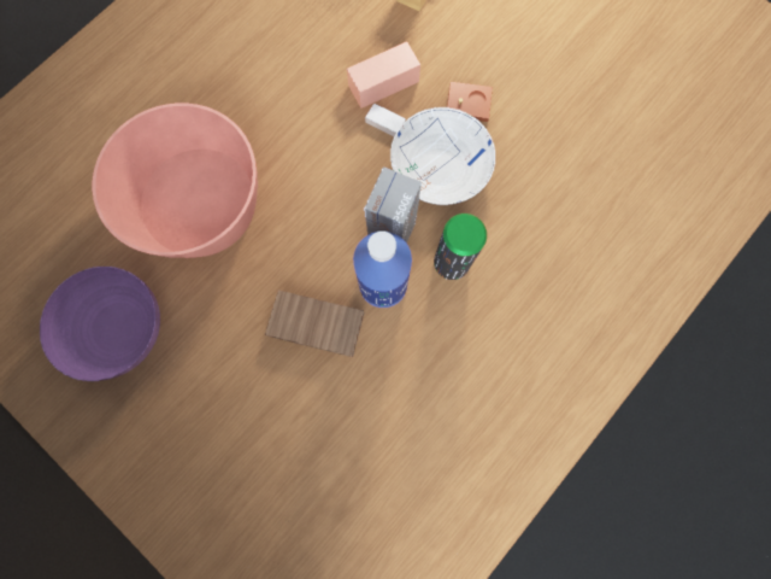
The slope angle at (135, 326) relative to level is 1°.
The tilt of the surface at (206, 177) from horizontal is 0°.
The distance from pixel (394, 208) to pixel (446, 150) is 9 inches.
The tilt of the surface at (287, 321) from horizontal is 0°.
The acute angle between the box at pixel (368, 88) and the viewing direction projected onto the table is 64°.
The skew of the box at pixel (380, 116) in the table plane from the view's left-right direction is 29°.
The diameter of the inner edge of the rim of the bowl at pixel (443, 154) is 6 inches.
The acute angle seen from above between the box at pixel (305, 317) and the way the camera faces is 75°.
